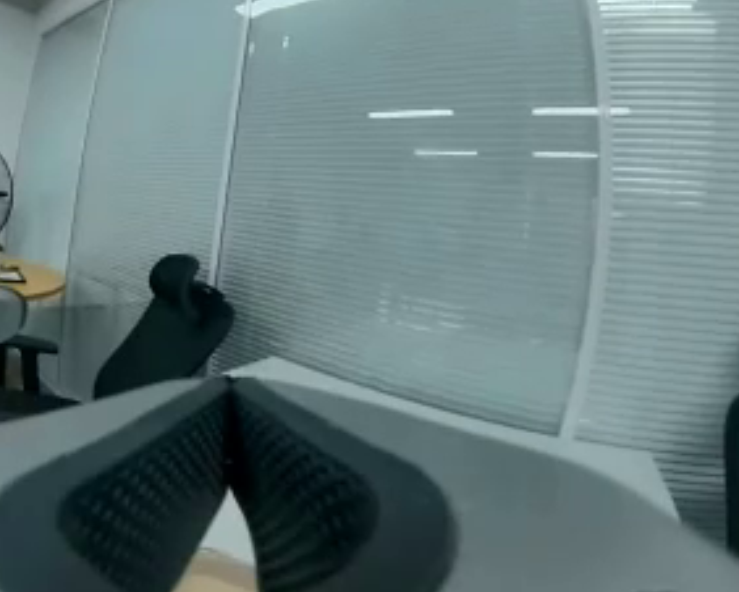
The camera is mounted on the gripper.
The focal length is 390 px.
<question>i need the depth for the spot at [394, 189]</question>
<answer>1.06 m</answer>
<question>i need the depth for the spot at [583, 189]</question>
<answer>0.92 m</answer>
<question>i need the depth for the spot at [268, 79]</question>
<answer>1.15 m</answer>
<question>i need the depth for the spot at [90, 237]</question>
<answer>1.52 m</answer>
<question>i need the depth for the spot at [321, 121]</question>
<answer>1.11 m</answer>
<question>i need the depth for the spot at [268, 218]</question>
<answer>1.20 m</answer>
